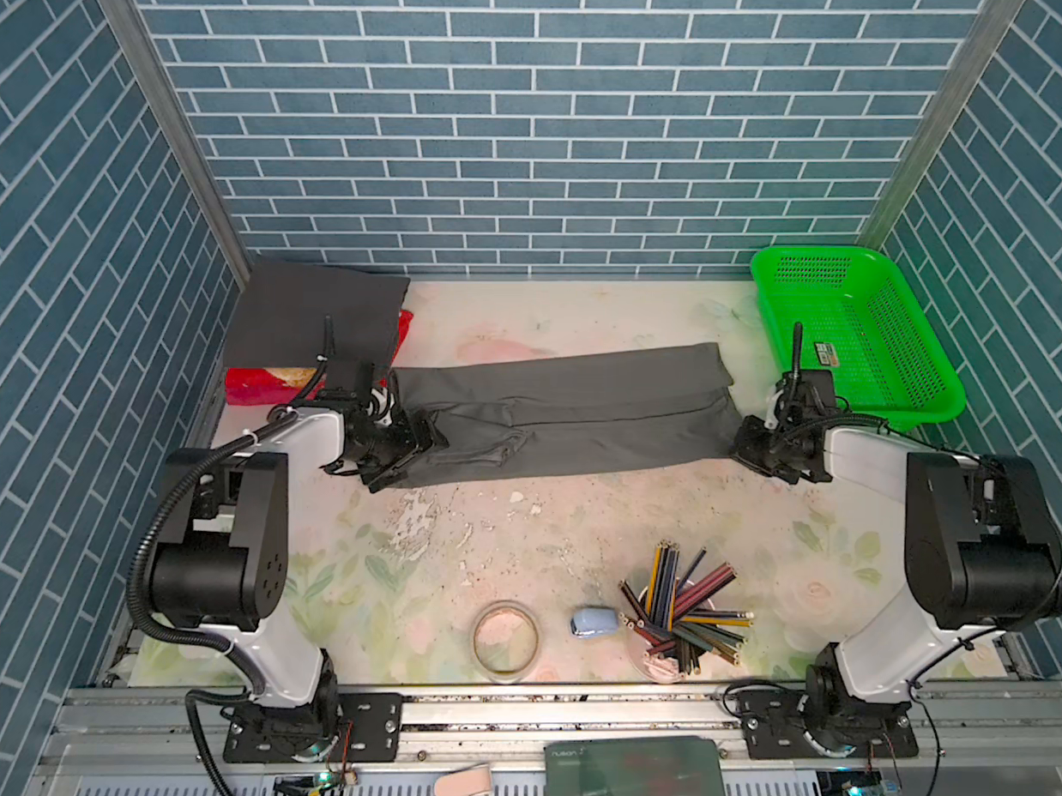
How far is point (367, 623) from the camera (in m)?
0.835
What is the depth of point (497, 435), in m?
0.992
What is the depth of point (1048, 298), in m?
0.805
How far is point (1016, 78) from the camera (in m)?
0.858
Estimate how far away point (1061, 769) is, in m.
0.739
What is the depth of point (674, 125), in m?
1.020
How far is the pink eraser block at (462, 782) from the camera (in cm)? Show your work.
Edge pixels: (431, 789), (494, 776)
Actual size ≈ 7.0 cm
Apparent size = √((494 - 431)² + (789 - 776)²) = 64 px
Focal length ≈ 630 px
Distance = focal length × actual size / apparent size = 630 × 7.0 / 64 = 68.9 cm
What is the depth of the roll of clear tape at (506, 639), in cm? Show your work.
Edge pixels: (478, 610), (535, 668)
Actual size ≈ 9.9 cm
Apparent size = √((535 - 478)² + (668 - 610)²) = 81 px
Distance = focal length × actual size / apparent size = 630 × 9.9 / 81 = 77.0 cm
